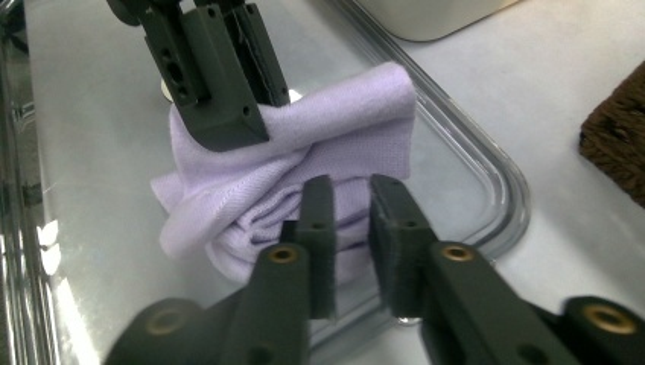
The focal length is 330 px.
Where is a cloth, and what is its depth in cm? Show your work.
Position in the image: (339, 133)
Edges: (177, 169), (408, 173)
Apparent span = √((408 − 177)² + (173 − 169)²) = 231 px
True span ≈ 6.8 cm
Distance = focal length × true span ÷ apparent span = 330 × 6.8 ÷ 231 = 9.7 cm
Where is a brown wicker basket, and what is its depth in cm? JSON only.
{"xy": [612, 136], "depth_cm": 13.0}
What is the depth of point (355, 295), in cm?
12.1
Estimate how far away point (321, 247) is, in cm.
6.8
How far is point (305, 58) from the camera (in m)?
0.181
